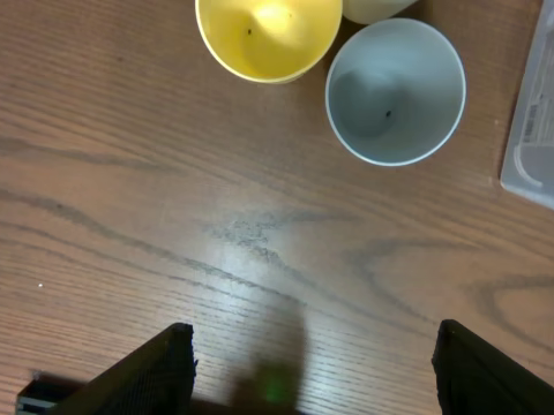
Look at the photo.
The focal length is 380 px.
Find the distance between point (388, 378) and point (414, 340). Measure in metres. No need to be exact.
about 0.04 m

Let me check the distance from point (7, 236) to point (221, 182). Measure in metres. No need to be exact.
about 0.18 m

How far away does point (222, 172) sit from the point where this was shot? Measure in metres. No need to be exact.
about 0.30 m

